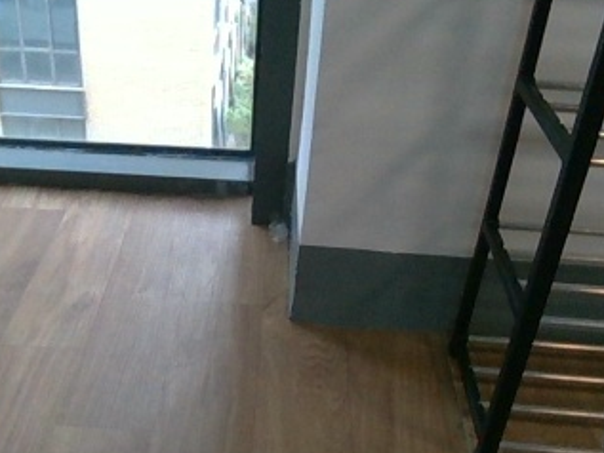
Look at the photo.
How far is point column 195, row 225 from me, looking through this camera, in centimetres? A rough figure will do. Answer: 109 centimetres
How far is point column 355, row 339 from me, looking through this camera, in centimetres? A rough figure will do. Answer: 92 centimetres
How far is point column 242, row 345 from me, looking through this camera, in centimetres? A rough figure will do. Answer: 88 centimetres
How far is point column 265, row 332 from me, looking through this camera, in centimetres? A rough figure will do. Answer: 91 centimetres
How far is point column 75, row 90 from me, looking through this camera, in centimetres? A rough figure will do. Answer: 129 centimetres
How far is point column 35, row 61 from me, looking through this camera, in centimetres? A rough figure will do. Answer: 127 centimetres
